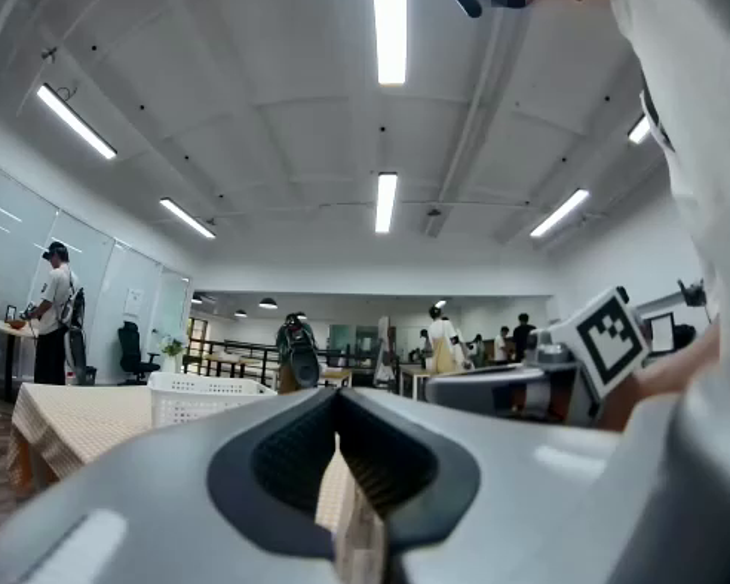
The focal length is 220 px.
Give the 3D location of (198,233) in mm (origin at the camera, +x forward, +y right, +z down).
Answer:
(4081, -3722, -1301)

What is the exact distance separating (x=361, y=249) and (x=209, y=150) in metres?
3.14

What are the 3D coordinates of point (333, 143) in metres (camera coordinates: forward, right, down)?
(2.598, -0.375, -1.987)

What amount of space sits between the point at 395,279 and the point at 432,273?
2.393ft

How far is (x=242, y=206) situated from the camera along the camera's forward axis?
3.77m

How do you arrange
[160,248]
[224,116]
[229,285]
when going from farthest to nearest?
[229,285] > [160,248] > [224,116]

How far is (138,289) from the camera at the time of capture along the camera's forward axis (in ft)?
8.76

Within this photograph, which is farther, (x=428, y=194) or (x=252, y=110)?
(x=428, y=194)

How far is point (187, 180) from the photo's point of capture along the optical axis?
2593 millimetres

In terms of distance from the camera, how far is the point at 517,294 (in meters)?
4.20

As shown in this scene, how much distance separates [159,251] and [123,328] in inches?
62.72

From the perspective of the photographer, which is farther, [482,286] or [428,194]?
[482,286]

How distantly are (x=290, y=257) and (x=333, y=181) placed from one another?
1.78 meters

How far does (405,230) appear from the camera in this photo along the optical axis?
446.8 centimetres

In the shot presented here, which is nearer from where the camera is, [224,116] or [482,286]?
[224,116]

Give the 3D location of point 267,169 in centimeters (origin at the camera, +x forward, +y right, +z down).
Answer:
(288.8, -143.1, -186.1)

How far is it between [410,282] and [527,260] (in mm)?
2677

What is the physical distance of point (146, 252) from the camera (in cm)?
278.2

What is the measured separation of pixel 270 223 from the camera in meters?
4.32

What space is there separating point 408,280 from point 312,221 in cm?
225.2

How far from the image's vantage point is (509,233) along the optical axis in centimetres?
405.5

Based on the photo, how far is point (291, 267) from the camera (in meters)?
4.23

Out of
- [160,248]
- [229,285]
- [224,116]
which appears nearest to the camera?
[224,116]
